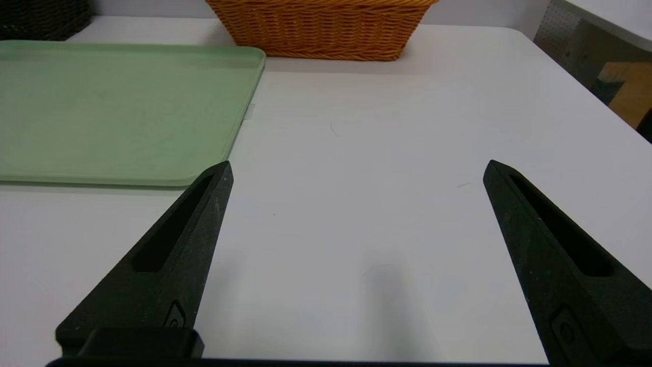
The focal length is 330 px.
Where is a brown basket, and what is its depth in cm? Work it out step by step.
Pixel: (343, 29)
Edges: (227, 30), (413, 30)
Apparent size = 413 - 227 = 186 px
Actual size ≈ 23.5 cm
Distance = focal length * actual size / apparent size = 330 * 23.5 / 186 = 41.7 cm
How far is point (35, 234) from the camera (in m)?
0.226
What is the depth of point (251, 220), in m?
0.238
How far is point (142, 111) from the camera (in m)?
0.339
